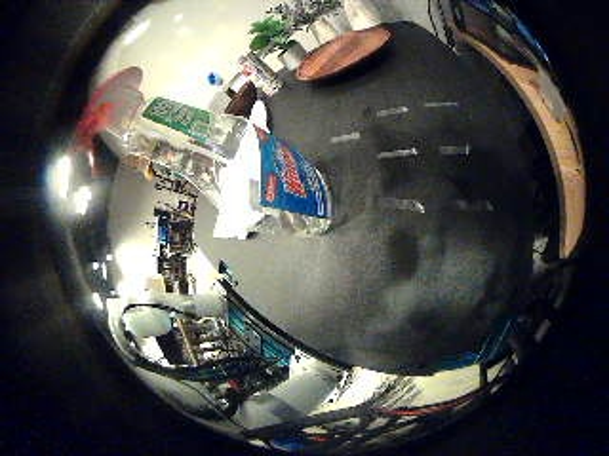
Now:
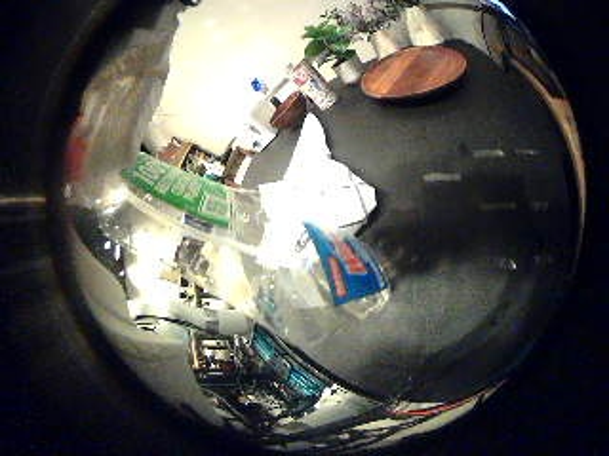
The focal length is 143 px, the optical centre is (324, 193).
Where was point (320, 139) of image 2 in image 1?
[263, 122]
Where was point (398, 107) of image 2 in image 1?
[328, 86]
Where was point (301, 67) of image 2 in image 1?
[247, 60]
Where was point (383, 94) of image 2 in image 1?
[310, 76]
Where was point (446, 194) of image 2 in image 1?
[351, 151]
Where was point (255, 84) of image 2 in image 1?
[212, 78]
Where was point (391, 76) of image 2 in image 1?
[321, 60]
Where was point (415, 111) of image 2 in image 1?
[339, 87]
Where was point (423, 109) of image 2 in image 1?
[346, 84]
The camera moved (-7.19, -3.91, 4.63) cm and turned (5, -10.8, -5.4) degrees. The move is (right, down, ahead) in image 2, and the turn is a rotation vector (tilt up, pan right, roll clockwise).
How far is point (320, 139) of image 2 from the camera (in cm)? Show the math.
In image 1: (263, 122)
Lens distortion: too large to triangulate
Depth by eye ~ 33.6 cm
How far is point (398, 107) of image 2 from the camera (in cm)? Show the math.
In image 1: (328, 86)
Lens distortion: too large to triangulate
Depth by eye ~ 24.8 cm
